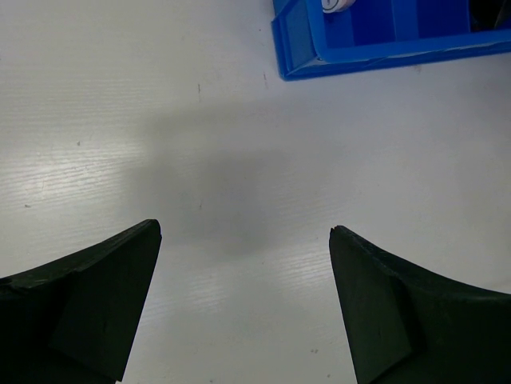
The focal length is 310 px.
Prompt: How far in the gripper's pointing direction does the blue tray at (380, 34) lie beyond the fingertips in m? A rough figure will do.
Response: 0.22 m

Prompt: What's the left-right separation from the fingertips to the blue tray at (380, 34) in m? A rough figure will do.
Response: right: 0.12 m

